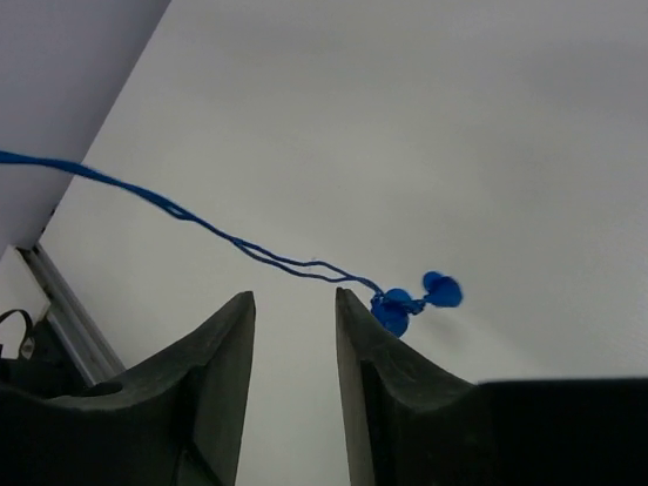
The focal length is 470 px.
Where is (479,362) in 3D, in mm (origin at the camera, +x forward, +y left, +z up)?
(266, -88, -68)

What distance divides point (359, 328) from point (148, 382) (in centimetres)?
4.9

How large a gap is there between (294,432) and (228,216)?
0.644ft

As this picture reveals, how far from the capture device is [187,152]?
48.4 centimetres

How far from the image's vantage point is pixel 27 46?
1.888 ft

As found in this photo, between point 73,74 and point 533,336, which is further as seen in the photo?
point 73,74

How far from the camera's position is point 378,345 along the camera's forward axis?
0.314 feet

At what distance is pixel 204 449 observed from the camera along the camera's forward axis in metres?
0.081

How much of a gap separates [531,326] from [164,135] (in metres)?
0.428

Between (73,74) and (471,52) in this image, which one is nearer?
(471,52)

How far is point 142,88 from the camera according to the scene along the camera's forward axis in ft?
1.900

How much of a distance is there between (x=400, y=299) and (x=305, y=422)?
0.106 m

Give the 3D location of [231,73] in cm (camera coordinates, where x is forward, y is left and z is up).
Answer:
(48.1, 9.6, 17.7)

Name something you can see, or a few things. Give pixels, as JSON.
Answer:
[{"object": "blue cable", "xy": [174, 209]}]

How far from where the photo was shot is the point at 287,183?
1.281 ft

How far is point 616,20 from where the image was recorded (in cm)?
27.8

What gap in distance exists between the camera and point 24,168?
0.630m

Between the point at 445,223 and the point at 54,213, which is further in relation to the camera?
the point at 54,213
